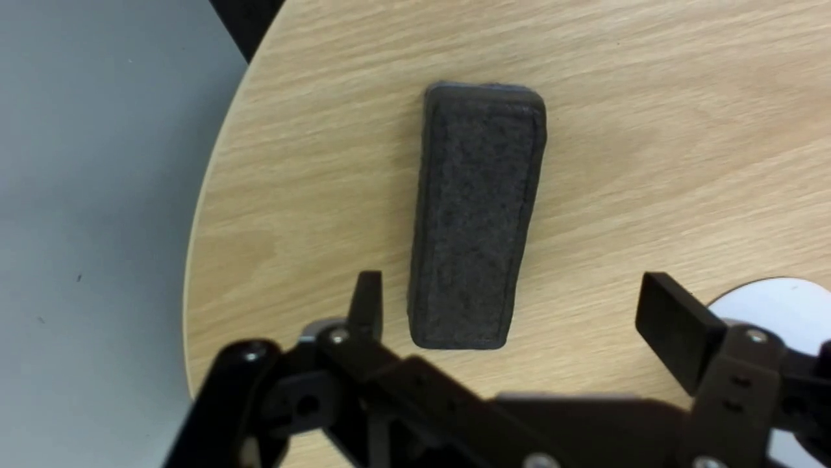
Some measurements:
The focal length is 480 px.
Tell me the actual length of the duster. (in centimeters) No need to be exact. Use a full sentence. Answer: The overall length of the duster works out to 13 cm.
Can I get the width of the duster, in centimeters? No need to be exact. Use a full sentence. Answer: The duster measures 5 cm across.
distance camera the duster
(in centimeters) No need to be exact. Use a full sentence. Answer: In this image, the depth of the duster is roughly 21 cm.
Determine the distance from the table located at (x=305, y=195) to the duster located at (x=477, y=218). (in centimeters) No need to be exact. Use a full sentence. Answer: Taking depth into account, the table and the duster are 8 cm apart.
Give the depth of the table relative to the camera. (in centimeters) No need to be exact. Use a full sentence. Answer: The camera is separated from the table by 23 cm.
